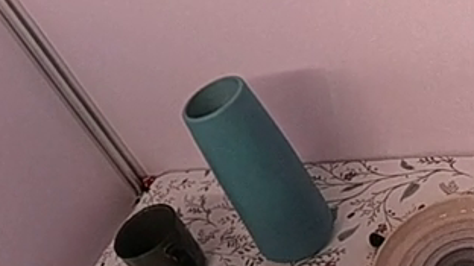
Of the teal vase and the dark mug, how many sit further left in the photo than the dark mug: one or none? Answer: none
Going by the picture, should the dark mug be shifted left or right to make it more off-centre? Answer: left
